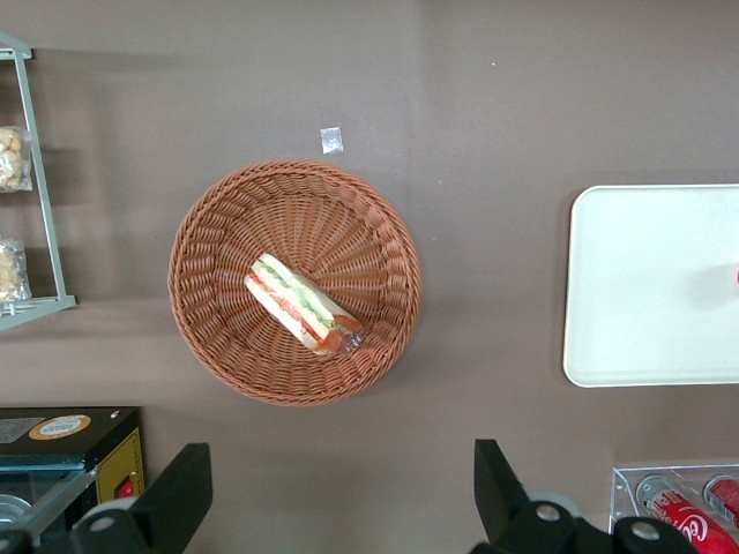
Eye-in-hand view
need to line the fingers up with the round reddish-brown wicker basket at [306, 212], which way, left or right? left
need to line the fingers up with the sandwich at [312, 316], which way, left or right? left
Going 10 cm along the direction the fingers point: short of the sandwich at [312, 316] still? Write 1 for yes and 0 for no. 1
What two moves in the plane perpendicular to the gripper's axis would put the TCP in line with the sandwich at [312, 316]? 5.0 cm left / 3.3 cm down
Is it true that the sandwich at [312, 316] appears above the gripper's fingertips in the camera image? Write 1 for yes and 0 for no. 1
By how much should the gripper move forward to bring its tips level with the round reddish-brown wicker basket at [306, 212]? approximately 40.4 cm
